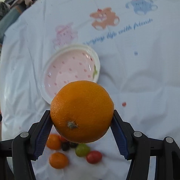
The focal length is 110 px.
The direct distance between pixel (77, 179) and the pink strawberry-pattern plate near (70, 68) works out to 12.1 inches.
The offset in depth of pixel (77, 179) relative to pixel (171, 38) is -1.3 inches.
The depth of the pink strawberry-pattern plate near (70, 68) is 13.6 inches.
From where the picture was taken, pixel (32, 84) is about 14.4 inches away.
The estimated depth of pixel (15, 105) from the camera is 13.9 inches.
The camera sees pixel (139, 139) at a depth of 2.8 inches.
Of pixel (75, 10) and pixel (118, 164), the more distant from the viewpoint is pixel (75, 10).
